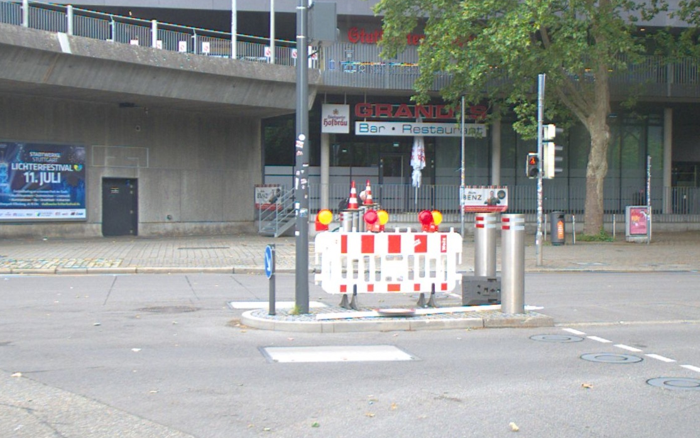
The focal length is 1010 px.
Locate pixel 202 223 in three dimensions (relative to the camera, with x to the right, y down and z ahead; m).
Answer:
(-5.99, 0.18, 41.24)

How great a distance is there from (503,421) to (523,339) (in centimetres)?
483

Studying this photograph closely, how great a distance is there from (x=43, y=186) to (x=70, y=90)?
168 inches

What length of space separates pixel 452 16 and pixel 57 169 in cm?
1498

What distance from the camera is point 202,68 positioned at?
1389 inches

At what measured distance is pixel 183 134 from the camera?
40529mm

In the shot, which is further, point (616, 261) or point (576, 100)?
point (576, 100)

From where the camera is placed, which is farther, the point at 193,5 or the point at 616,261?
the point at 193,5

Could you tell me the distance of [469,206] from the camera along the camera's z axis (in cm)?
4058

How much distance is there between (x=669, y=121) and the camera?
45.1 metres

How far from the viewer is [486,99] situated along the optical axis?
141 feet

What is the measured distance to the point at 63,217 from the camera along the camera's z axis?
3689 centimetres

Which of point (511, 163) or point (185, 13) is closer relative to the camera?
point (511, 163)

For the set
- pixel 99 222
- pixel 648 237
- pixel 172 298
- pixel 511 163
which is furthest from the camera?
pixel 511 163

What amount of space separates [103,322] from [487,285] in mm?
5398

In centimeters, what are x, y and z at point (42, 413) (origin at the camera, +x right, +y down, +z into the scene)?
(-230, 139, 767)

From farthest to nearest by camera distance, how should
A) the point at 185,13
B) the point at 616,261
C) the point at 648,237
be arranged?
the point at 185,13
the point at 648,237
the point at 616,261

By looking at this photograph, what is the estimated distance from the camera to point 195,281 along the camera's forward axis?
21490mm

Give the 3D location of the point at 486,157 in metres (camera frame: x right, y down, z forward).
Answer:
(6.11, -2.65, 45.46)

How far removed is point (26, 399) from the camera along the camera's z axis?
26.8 ft

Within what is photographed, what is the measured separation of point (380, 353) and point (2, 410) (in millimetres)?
4416

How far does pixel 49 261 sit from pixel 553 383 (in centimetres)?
1945

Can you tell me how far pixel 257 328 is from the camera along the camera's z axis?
1300cm
